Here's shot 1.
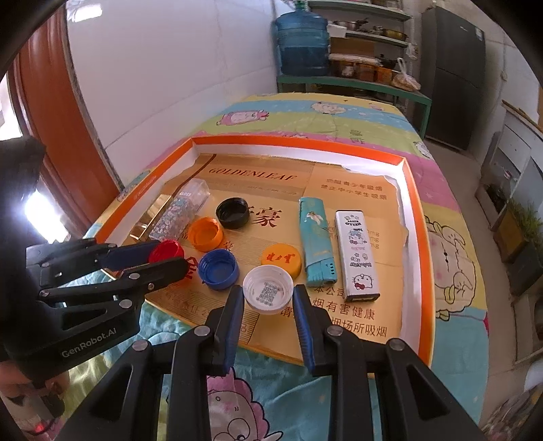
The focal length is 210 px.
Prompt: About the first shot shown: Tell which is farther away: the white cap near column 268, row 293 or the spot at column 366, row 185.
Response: The spot at column 366, row 185

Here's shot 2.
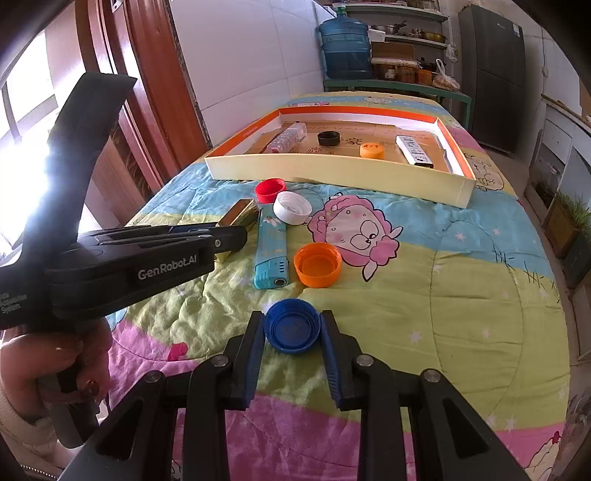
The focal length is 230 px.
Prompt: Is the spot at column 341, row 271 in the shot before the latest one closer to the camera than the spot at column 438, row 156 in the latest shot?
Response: Yes

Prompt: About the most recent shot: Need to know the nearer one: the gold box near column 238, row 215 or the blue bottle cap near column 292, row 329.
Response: The blue bottle cap

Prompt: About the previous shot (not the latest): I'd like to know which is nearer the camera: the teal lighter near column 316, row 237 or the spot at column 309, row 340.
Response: The spot at column 309, row 340

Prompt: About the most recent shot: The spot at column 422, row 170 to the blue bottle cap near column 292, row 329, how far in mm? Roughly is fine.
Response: Approximately 168 mm

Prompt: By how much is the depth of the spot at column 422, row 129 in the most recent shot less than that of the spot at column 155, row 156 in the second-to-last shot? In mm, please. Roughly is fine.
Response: 48 mm

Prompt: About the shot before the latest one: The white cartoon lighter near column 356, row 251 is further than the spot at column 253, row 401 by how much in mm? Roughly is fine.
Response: Approximately 46 mm

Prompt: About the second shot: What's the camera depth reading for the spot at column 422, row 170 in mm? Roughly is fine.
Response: Approximately 164 mm

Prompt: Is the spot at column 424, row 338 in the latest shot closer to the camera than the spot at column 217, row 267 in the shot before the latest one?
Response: Yes

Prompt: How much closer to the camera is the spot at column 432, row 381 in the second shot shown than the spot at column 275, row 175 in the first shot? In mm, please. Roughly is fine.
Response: 178 mm

